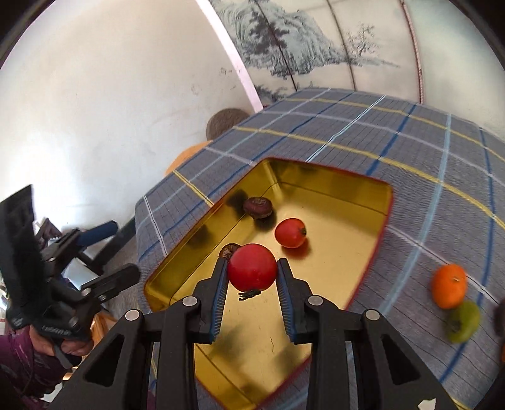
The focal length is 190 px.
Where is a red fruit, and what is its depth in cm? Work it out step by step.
Location: (251, 265)
Edge pixels: (227, 269), (276, 265)
Apparent span = √((276 - 227)² + (269 - 265)²) = 49 px
Physical span ≈ 2.8 cm
Depth = focal length · physical span / apparent span = 190 · 2.8 / 49 = 10.9 cm
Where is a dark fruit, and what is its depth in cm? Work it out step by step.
Location: (256, 207)
Edge pixels: (243, 208), (272, 207)
Apparent span = √((272 - 243)² + (208 - 207)²) = 29 px
Physical span ≈ 3.6 cm
Depth = focal length · physical span / apparent span = 190 · 3.6 / 29 = 23.6 cm
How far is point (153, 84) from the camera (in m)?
1.123
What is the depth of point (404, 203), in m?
0.178
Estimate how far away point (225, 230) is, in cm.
25.2
